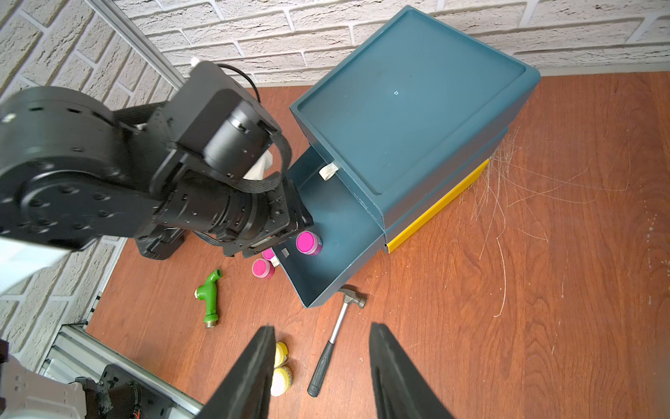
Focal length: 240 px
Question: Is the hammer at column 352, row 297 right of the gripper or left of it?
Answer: Right

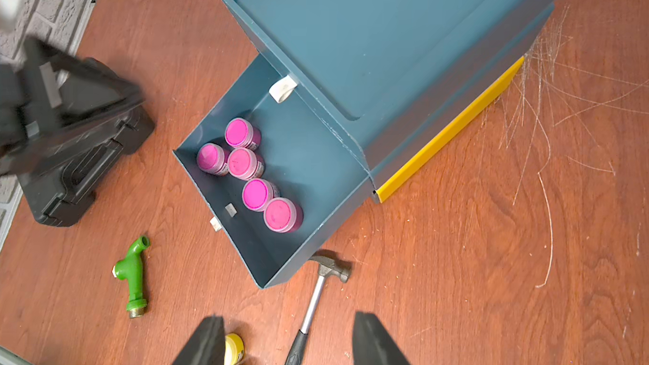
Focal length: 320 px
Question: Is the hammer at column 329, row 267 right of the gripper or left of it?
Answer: Right

